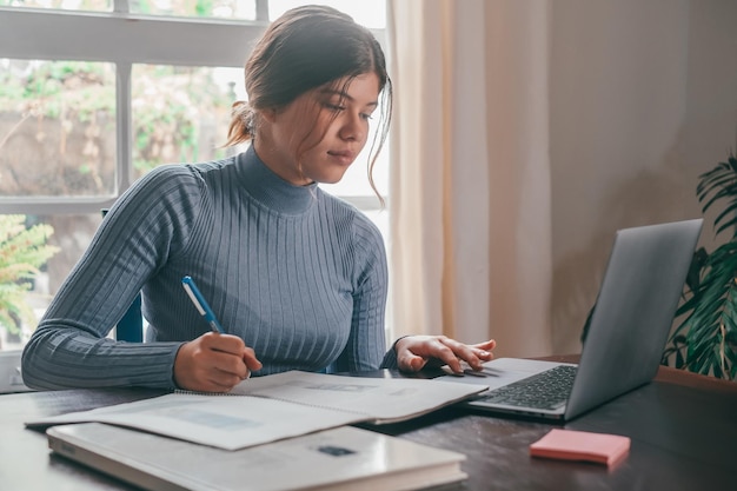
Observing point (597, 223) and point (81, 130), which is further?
point (597, 223)

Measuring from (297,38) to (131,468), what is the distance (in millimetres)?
872

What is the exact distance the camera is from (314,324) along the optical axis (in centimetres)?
150

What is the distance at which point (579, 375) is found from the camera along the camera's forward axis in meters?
1.00

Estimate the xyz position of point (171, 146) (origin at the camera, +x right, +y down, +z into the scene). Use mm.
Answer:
(-454, -228, 2195)

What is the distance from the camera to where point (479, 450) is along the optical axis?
3.00 feet

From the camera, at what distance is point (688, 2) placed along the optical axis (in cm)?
268

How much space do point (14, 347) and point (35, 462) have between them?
133 cm

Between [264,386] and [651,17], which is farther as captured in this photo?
[651,17]

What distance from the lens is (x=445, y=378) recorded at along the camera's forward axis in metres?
1.27

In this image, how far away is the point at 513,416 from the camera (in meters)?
1.05

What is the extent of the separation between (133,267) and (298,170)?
1.05ft

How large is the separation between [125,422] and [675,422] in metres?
0.59

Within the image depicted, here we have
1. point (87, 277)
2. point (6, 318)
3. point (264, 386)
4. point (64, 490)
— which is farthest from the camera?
point (6, 318)

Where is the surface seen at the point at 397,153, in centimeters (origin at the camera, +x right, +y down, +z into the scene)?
(7, -21, 222)

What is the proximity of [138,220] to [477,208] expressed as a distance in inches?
42.6

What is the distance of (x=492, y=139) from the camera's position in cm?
238

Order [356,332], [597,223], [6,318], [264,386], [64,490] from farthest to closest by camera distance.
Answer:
1. [597,223]
2. [6,318]
3. [356,332]
4. [264,386]
5. [64,490]

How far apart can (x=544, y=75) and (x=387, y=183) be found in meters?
0.49

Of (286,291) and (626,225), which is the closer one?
(286,291)

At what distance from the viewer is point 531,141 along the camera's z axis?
237 centimetres

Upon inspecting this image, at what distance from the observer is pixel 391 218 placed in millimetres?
2227

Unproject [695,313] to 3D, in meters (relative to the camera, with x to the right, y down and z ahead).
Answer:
(0.79, 0.16, 2.30)
